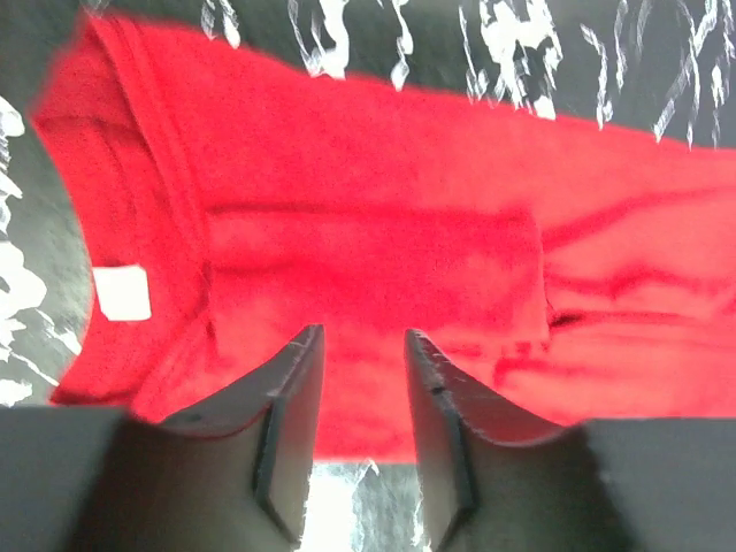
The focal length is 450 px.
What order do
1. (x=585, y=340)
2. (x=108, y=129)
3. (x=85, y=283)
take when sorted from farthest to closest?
(x=585, y=340) → (x=85, y=283) → (x=108, y=129)

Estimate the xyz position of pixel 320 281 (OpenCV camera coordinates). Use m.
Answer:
(-0.027, 0.001, 0.245)

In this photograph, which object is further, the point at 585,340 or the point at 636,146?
the point at 585,340

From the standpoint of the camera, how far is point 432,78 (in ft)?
0.807

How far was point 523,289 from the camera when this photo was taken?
0.264 m

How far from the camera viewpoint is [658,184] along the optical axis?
0.997 ft

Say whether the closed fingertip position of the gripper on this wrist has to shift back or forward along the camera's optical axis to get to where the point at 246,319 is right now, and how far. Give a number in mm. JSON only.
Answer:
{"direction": "forward", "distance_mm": 91}

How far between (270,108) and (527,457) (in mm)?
216

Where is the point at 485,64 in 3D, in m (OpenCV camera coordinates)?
(0.066, -0.122, 0.252)

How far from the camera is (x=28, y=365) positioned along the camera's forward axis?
0.230 m

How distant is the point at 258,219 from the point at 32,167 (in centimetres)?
10.5

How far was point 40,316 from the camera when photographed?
22.6 centimetres

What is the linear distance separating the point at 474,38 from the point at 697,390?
34.0 centimetres

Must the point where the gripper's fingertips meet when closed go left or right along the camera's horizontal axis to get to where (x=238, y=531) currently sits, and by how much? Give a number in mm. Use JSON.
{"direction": "left", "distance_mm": 18}

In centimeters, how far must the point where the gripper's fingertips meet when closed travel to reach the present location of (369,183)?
12.0

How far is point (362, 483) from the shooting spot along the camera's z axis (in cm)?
30.9

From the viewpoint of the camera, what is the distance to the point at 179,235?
0.748 feet

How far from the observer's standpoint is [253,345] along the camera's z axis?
9.62 inches

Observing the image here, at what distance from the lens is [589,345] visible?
323 millimetres

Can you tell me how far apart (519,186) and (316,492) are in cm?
23.9

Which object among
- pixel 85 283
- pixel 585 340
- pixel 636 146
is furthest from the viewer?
pixel 585 340

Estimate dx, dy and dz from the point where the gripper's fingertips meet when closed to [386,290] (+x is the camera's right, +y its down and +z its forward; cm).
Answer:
(1.2, -1.4, 10.3)

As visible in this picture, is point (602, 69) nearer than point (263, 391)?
No

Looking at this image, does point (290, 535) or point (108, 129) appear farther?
point (108, 129)

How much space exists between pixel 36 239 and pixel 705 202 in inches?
16.52

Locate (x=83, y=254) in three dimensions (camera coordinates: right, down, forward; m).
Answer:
(-0.144, -0.013, 0.223)
